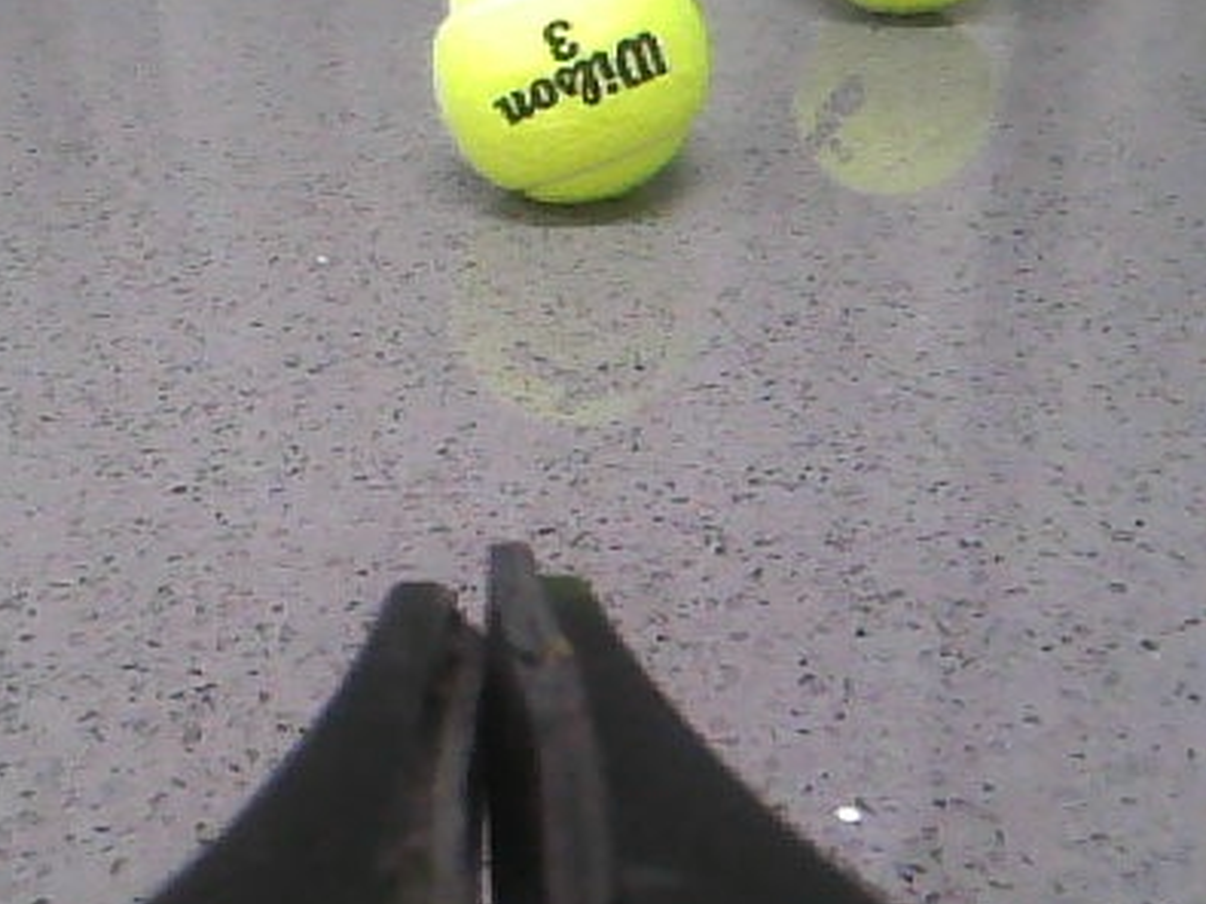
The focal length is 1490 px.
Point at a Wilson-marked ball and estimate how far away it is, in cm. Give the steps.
Location: (572, 65)
Edge pixels: (432, 62), (709, 62)
Apparent span = 709 - 432 = 277 px
Real span ≈ 6.7 cm
Distance = focal length × real span / apparent span = 1490 × 6.7 / 277 = 36.0 cm
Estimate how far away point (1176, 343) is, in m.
0.299
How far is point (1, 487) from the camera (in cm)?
27.3
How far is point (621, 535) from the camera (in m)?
0.250
